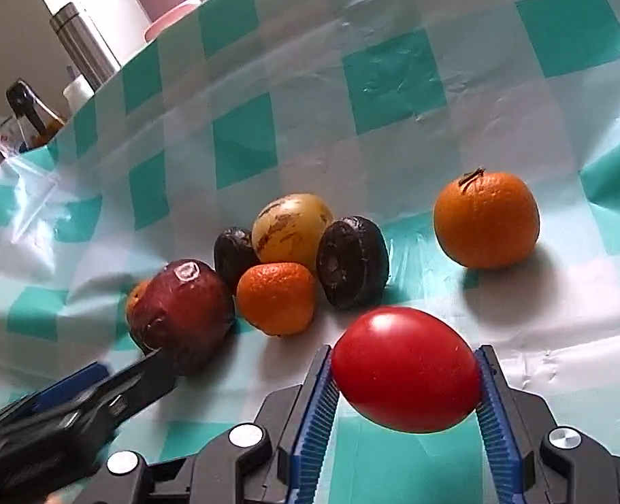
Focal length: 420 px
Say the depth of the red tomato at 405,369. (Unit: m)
Somewhere near 0.095 m.
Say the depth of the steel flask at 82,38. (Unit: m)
Somewhere near 0.547 m.
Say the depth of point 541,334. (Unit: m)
Somewhere near 0.133 m.
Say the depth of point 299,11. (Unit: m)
Somewhere near 0.260 m.
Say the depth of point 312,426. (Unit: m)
Somewhere near 0.086 m.
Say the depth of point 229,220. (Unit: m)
Somewhere near 0.291 m.
